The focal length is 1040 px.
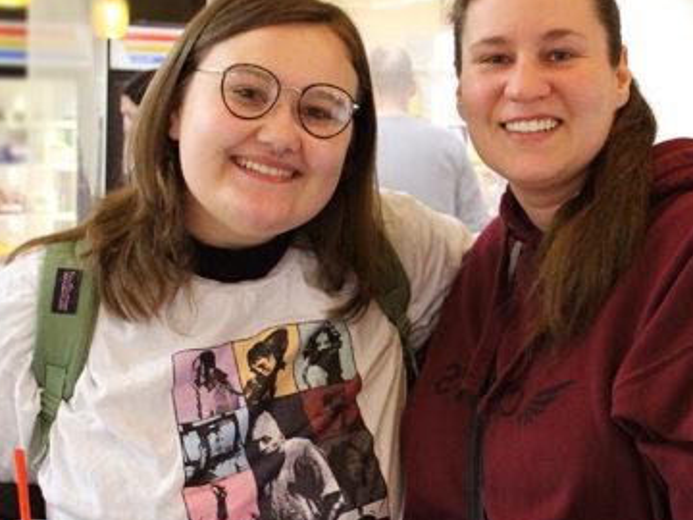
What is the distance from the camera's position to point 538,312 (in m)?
1.25

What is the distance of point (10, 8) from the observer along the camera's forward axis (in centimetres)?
500

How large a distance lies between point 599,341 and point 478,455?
9.3 inches

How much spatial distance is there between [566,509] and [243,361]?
1.44 feet

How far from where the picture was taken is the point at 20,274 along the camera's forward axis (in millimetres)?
1336

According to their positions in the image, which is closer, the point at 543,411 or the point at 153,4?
the point at 543,411

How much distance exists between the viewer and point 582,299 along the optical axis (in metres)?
1.18

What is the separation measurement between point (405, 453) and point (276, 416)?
19 cm

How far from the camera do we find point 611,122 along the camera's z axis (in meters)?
1.28

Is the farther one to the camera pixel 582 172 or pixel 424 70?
pixel 424 70

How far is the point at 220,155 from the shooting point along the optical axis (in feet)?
4.21

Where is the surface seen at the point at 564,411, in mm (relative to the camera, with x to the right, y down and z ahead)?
(252, 175, 1189)

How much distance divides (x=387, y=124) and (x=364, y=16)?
15.3 inches

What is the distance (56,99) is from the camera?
12.2 feet

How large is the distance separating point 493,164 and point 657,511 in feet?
1.55

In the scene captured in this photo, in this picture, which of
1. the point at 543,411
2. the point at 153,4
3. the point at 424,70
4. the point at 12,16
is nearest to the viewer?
the point at 543,411

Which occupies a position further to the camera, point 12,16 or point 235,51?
point 12,16

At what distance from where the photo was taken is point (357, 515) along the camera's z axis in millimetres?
1324

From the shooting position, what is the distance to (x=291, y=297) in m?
1.39

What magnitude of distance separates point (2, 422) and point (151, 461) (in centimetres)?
20

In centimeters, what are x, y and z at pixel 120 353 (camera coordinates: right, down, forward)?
(-28, 12, 133)

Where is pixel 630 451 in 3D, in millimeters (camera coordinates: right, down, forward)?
(318, 215, 1148)

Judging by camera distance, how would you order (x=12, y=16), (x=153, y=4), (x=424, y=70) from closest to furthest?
1. (x=153, y=4)
2. (x=424, y=70)
3. (x=12, y=16)
